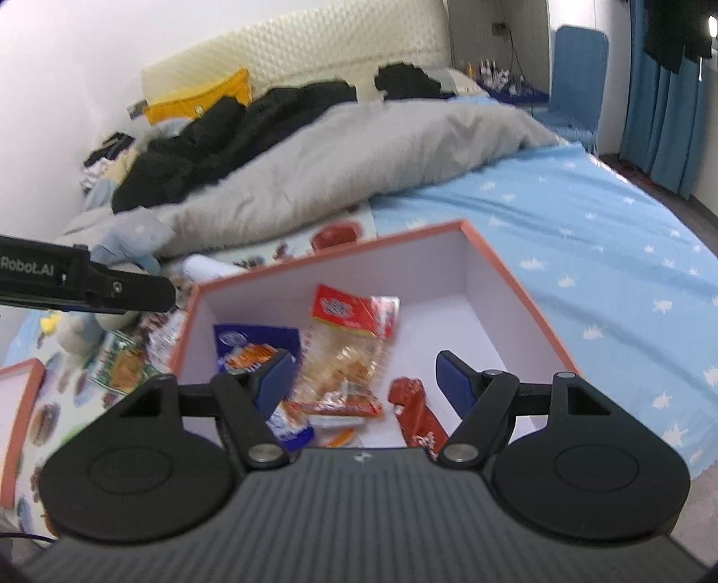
[request] Could you tell me how far apart the surface at (481, 418) and the surface at (378, 369) really are? (in centimeters)
[reply] 29.9
[request] From where this photo was taken, how far away is the surface at (481, 418)? (in centimeters)
[reply] 6.9
[request] Depth reading at the surface at (432, 390)? (in centimeters)
[reply] 33.5
